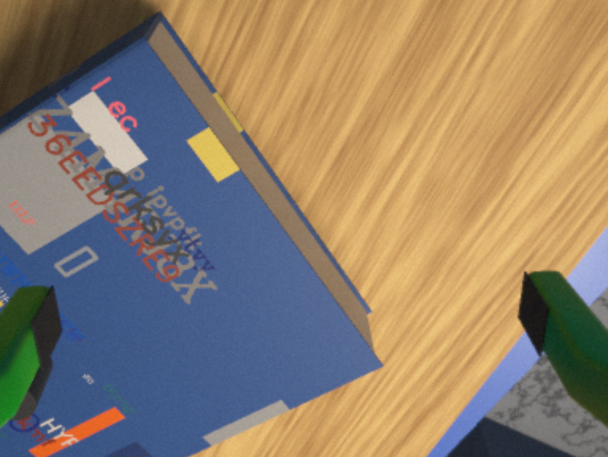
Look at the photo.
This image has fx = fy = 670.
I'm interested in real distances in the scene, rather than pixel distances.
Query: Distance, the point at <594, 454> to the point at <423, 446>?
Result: approximately 157.1 centimeters
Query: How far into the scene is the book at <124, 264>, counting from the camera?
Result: approximately 24.0 centimeters
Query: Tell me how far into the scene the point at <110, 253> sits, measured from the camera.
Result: approximately 23.8 centimeters
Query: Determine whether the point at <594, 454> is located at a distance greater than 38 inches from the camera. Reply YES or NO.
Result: YES
